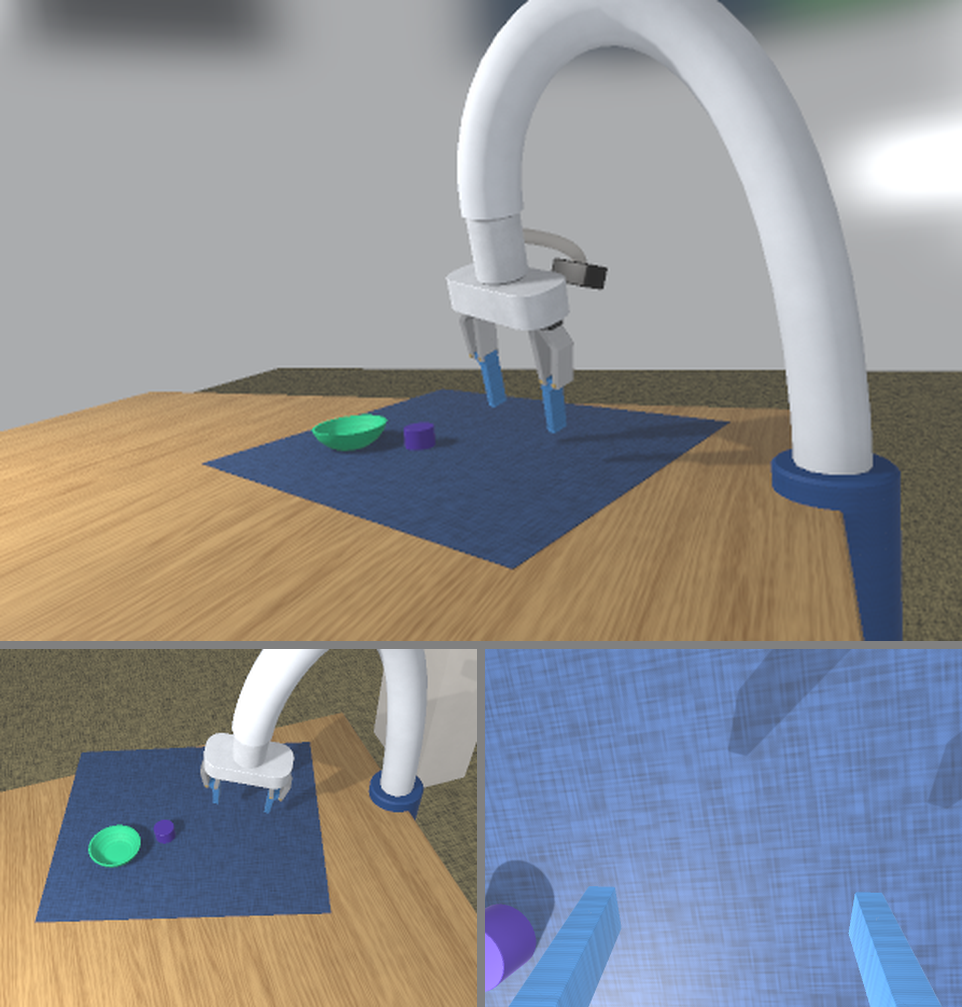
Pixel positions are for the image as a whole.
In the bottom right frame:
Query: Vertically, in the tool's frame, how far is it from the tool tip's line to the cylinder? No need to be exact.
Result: Down 5 cm
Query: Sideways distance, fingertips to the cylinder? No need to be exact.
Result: Left 11 cm
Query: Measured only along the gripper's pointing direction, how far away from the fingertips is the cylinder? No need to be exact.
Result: 3 cm
